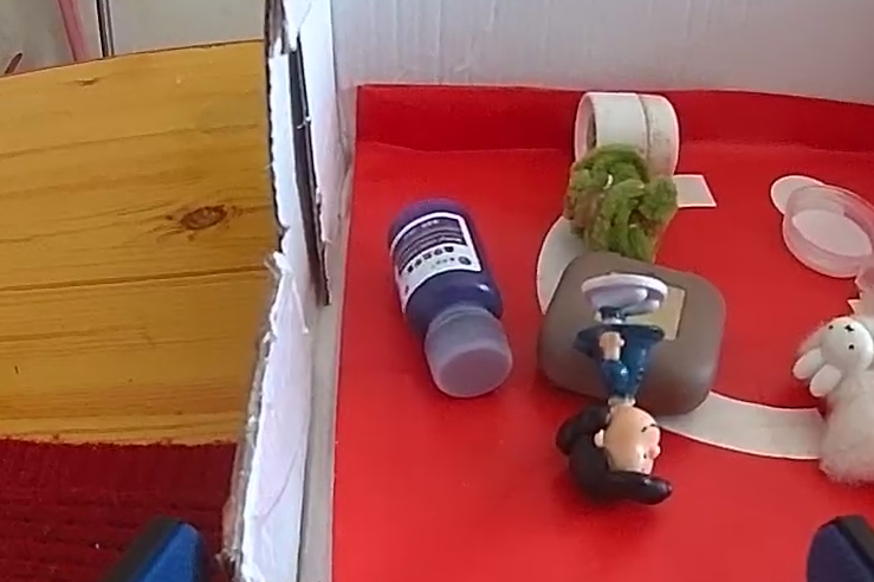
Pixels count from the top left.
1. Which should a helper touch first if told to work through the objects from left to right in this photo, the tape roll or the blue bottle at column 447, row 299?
The blue bottle
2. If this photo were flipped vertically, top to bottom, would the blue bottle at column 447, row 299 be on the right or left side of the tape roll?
Left
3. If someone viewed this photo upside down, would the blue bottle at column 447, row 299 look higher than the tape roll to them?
Yes
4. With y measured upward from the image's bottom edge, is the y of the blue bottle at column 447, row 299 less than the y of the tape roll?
Yes
